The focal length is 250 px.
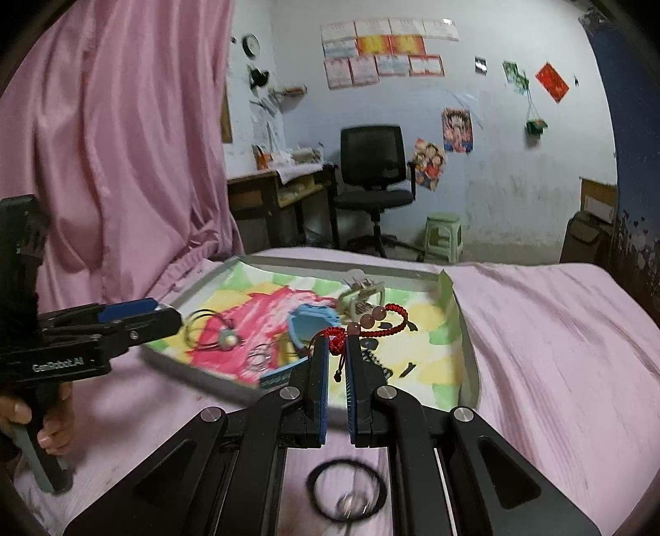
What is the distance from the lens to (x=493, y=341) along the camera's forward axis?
24.2 cm

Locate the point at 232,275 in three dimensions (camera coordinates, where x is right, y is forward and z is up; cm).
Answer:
(-16.5, 39.8, 0.5)

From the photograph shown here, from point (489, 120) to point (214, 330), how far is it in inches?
87.21

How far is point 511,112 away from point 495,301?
82.11 inches

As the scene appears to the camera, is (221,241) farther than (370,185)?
No

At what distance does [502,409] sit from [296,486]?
0.18 m

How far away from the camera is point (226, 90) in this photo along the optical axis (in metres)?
1.04

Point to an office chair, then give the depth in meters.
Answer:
(373,172), 1.653 meters

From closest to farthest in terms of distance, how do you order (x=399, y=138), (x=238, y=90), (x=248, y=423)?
1. (x=248, y=423)
2. (x=238, y=90)
3. (x=399, y=138)

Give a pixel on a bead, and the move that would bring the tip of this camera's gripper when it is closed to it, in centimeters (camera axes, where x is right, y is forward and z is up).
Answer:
[349, 490], offset (1.0, -0.2, -10.9)

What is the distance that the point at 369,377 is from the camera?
8.8cm

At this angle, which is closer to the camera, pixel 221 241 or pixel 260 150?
pixel 221 241

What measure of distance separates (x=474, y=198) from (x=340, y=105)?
1287 millimetres

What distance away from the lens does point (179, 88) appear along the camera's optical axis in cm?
57.6

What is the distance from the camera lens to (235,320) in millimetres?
307

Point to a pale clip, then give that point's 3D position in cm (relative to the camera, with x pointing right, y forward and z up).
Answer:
[363,297], at (3.7, 29.7, -2.2)

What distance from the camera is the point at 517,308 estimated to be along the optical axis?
29.5 centimetres

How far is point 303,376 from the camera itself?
8.9cm

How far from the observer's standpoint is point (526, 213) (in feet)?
5.44

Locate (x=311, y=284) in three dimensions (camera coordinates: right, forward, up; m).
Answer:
(-0.032, 0.382, -0.010)
